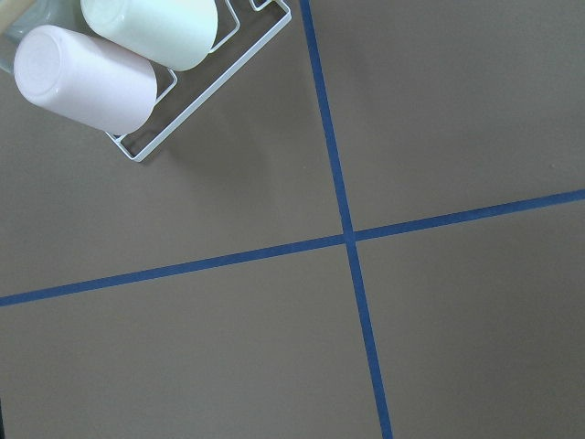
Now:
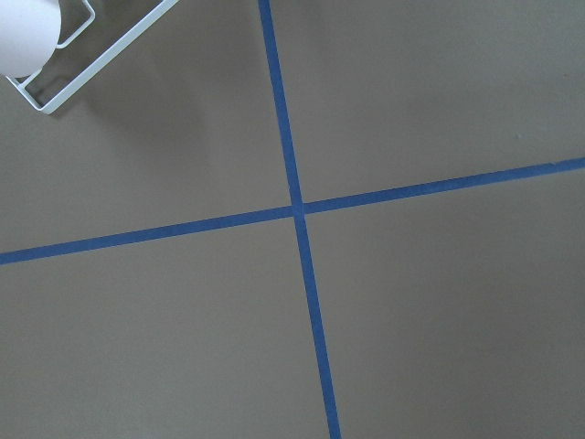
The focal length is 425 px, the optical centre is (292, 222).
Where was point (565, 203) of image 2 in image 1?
out of view
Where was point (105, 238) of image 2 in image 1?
[184, 264]
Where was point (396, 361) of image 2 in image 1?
[445, 377]
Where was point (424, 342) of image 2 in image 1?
[471, 359]
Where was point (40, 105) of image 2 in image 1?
[132, 155]
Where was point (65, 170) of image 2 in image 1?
[151, 208]
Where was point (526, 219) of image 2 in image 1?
[565, 241]
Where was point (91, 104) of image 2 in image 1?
[173, 153]
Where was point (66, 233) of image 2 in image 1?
[151, 261]
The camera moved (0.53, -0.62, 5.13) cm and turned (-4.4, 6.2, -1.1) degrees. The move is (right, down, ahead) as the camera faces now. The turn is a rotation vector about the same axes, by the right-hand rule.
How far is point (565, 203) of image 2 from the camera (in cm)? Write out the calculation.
In image 1: out of view, so can't triangulate
Depth ≈ 38.0 cm
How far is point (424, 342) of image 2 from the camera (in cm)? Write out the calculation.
In image 1: (471, 359)
Lens distortion: small
Without the rotation = (471, 359) rotated by (4.4, -6.2, 1.1) degrees = (414, 322)
Parallax in y = 322 - 342 = -20 px
Pixels from centre = 322 - 222 = 100 px
Depth = (focal length × move down - pixels from centre × move ahead) / parallax = (425 × (-0.62) - 100 × 5.13) / (-20) = (-263.5 - 513) / (-20) = -776.5 / (-20) = 38.8 cm
